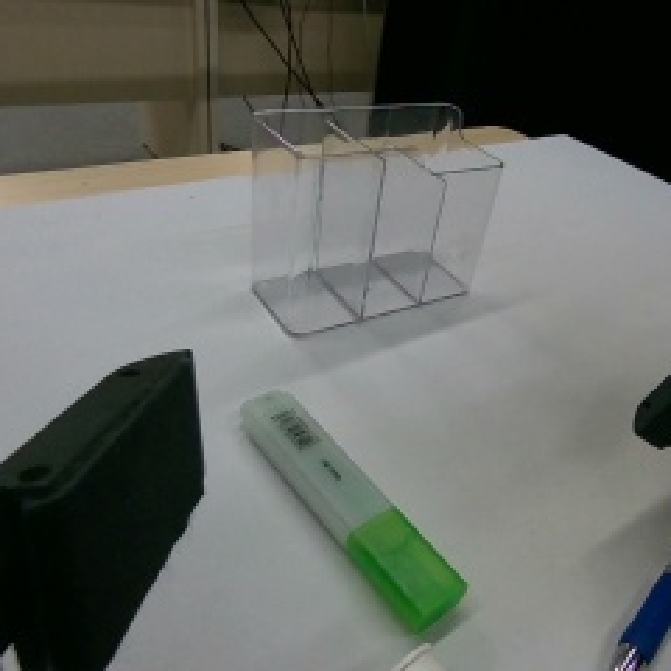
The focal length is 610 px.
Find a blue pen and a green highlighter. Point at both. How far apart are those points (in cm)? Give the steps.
Blue pen: at (647, 630), depth ≈ 20.8 cm
Green highlighter: at (420, 585), depth ≈ 20.4 cm
Offset across the image ≈ 8.0 cm
Depth offset = 20.8 - 20.4 = 0.4 cm
Distance = √(offset across the image² + depth offset²) = √(8.0² + 0.4²) = 8.0 cm
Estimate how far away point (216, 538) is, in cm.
22.3
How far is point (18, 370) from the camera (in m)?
0.28
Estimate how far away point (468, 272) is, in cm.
37.7
